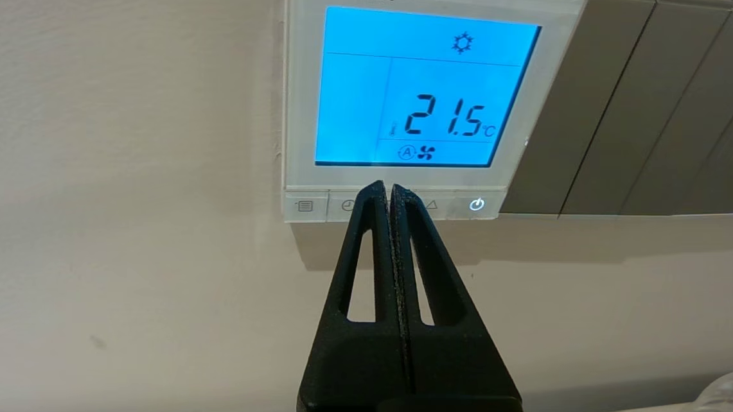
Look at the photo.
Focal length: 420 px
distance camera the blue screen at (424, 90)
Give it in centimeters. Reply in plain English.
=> Relative to the camera, the blue screen at (424, 90) sits at a depth of 13.2 cm.
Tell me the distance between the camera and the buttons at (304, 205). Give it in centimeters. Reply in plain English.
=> Along the camera's viewing axis, the buttons at (304, 205) are 14.9 cm out.
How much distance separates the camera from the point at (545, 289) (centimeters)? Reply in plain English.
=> The estimated depth of the point at (545, 289) from the camera is 23.4 cm.
